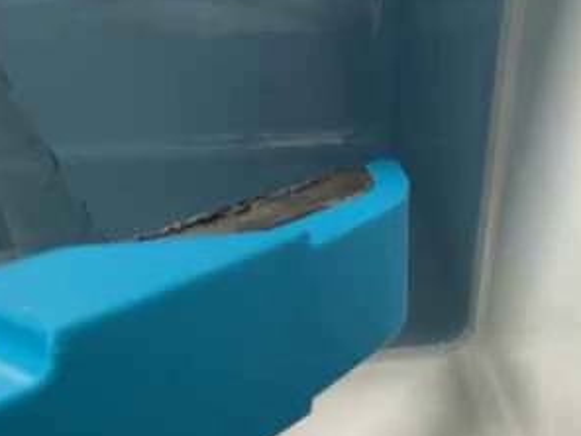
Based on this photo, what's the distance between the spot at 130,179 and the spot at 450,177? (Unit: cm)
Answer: about 14.7cm
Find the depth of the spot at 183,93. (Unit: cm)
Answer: about 32.8cm
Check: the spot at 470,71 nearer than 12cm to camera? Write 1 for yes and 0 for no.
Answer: 0
